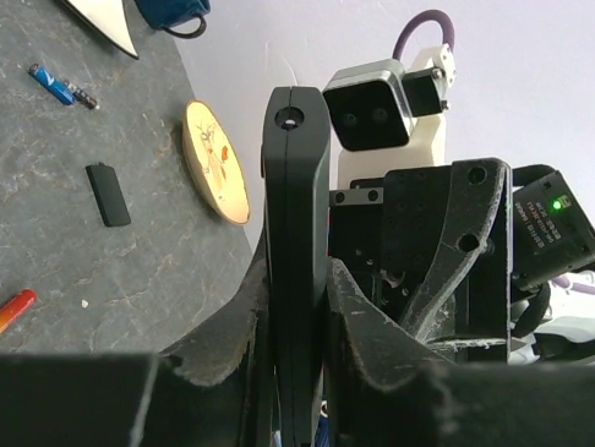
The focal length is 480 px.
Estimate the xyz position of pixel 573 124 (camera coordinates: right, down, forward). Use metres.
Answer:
(0.447, -0.161, 0.759)

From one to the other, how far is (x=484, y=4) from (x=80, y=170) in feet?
2.205

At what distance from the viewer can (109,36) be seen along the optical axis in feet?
1.671

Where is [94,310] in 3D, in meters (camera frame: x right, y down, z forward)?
(-0.153, 0.066, 0.366)

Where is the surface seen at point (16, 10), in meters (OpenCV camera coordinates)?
(-0.233, -0.177, 0.395)

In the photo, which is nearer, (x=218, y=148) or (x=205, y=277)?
(x=205, y=277)

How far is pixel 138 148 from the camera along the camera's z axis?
529 mm

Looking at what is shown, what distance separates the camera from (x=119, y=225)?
43.2 centimetres

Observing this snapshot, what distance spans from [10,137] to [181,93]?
42.3cm

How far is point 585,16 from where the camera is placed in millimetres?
734

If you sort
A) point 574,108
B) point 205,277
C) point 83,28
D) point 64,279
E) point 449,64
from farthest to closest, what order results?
1. point 574,108
2. point 205,277
3. point 83,28
4. point 64,279
5. point 449,64

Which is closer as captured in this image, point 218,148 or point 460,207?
point 460,207

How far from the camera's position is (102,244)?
0.403 meters

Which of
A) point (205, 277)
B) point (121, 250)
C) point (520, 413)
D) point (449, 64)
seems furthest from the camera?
point (205, 277)

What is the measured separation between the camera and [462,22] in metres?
0.764

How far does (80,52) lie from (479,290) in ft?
1.464

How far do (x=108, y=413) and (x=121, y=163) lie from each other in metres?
0.483

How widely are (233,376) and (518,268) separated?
0.248 metres

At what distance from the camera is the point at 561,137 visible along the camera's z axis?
764 millimetres

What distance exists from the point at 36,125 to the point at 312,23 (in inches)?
21.62

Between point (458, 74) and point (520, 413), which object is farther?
point (458, 74)

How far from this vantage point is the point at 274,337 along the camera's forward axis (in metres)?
0.110

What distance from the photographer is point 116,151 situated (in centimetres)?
48.2
